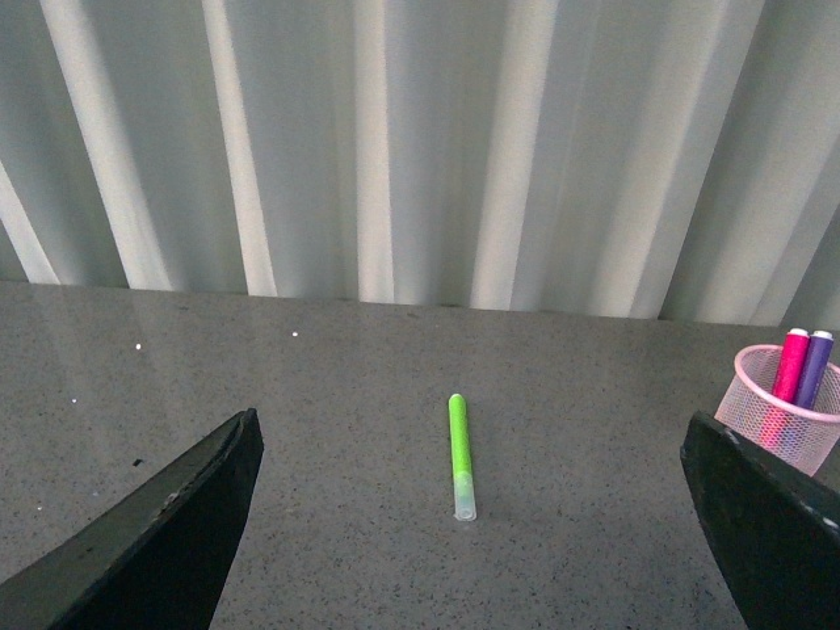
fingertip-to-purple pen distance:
44.9 cm.
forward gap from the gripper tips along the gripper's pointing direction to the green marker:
23.9 cm.
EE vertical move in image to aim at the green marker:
Down.
